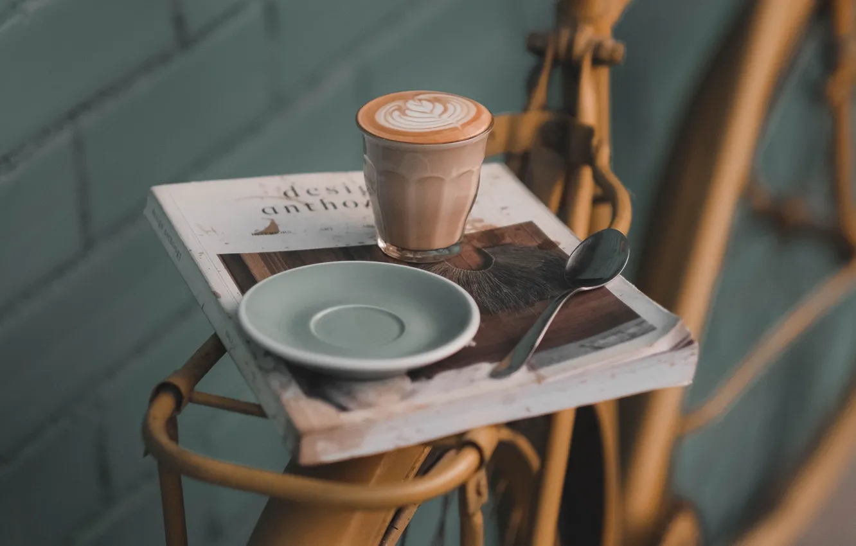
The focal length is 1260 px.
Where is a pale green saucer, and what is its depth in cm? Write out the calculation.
Pixel: (360, 317)
Opposite edges: (238, 313), (477, 320)
Size in pixels = sqrt((477 - 238)^2 + (320 - 313)^2) = 239 px
Actual size ≈ 13.1 cm
Distance = focal length * actual size / size in pixels = 1260 * 13.1 / 239 = 69.1 cm
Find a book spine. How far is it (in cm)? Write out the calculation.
Pixel: (218, 316)
Opposite edges: (148, 200), (295, 444)
Size in pixels = sqrt((295 - 148)^2 + (444 - 200)^2) = 285 px
Actual size ≈ 16.1 cm
Distance = focal length * actual size / size in pixels = 1260 * 16.1 / 285 = 71.2 cm
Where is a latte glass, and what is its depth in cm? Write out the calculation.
Pixel: (422, 170)
Opposite edges: (417, 261), (427, 92)
Size in pixels = sqrt((427 - 417)^2 + (261 - 92)^2) = 169 px
Actual size ≈ 10.2 cm
Distance = focal length * actual size / size in pixels = 1260 * 10.2 / 169 = 76.0 cm
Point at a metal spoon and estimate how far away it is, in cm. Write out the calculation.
Pixel: (578, 277)
Opposite edges: (495, 376), (621, 233)
Size in pixels = sqrt((621 - 495)^2 + (376 - 233)^2) = 191 px
Actual size ≈ 11.1 cm
Distance = focal length * actual size / size in pixels = 1260 * 11.1 / 191 = 73.2 cm
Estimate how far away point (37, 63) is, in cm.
95.6
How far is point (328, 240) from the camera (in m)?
0.794
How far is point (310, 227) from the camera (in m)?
0.804
